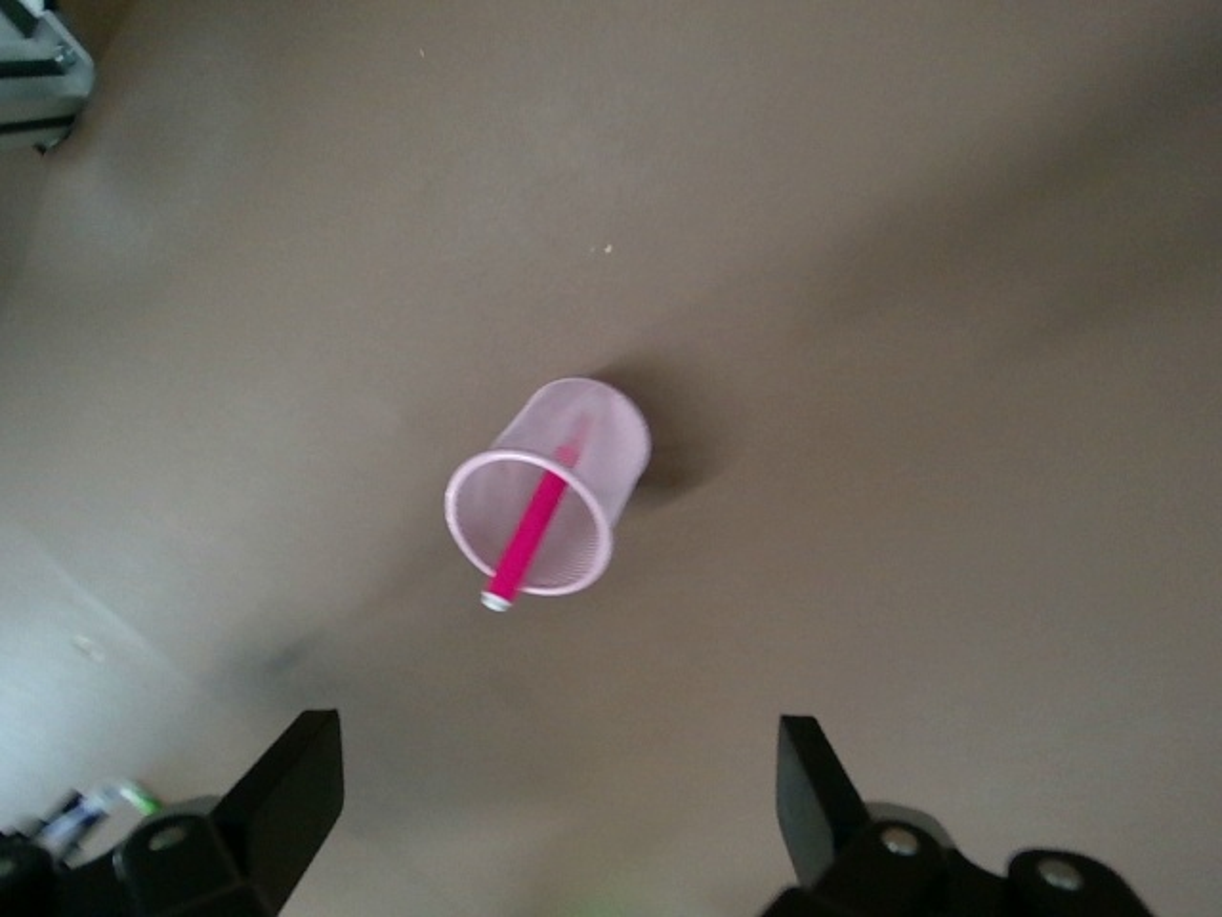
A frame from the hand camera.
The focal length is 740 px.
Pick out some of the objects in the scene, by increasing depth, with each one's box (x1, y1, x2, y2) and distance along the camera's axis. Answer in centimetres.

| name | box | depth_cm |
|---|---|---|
| pink marker | [481, 416, 588, 611] | 39.2 |
| pink mesh cup | [445, 378, 651, 611] | 40.3 |

